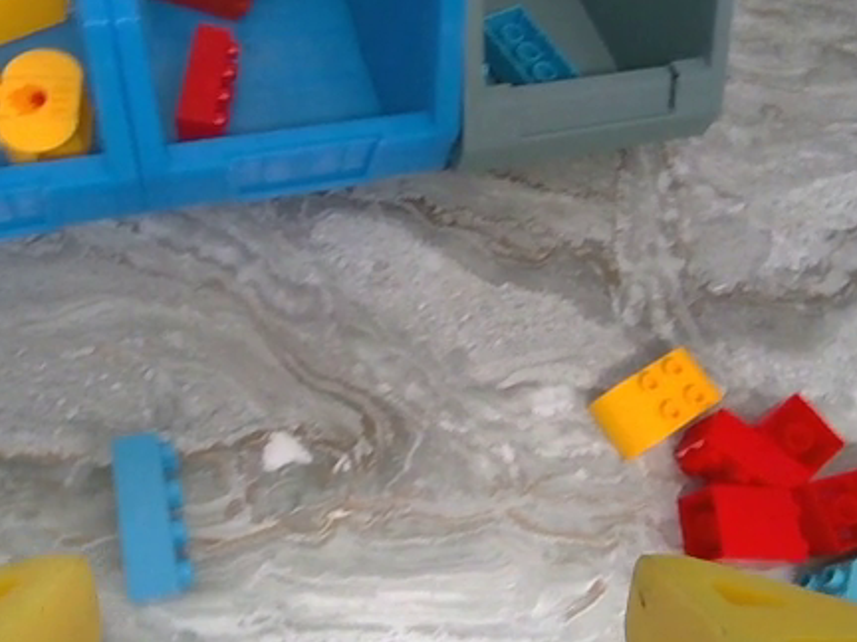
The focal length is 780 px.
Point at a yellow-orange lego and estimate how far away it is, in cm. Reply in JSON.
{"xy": [669, 393], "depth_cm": 36.9}
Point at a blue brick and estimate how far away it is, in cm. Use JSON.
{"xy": [145, 462], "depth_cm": 31.1}
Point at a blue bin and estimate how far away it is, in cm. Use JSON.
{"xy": [352, 32], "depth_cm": 46.6}
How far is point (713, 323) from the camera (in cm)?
41.3
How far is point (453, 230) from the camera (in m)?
0.417
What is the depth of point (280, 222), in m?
0.406
